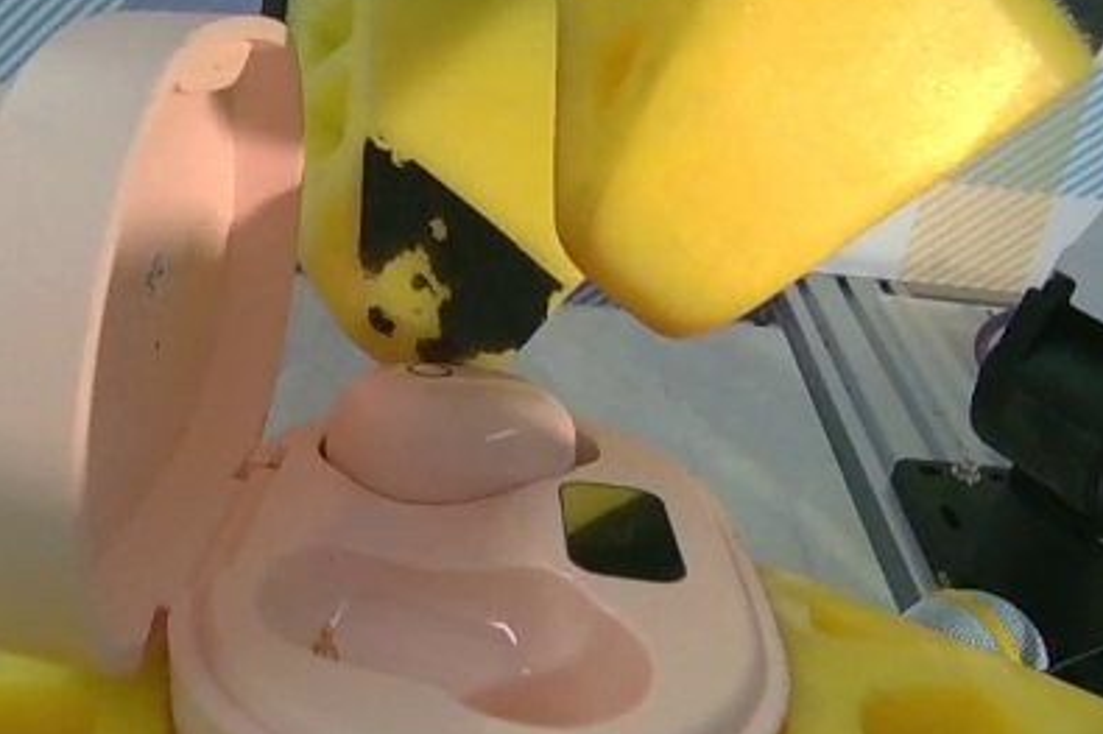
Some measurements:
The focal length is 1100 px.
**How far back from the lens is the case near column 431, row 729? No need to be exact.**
0.06 m

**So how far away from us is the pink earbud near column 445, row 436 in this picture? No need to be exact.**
0.09 m

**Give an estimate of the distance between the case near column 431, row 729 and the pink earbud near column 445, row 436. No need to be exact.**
0.03 m

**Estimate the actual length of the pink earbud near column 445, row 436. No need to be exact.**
0.02 m

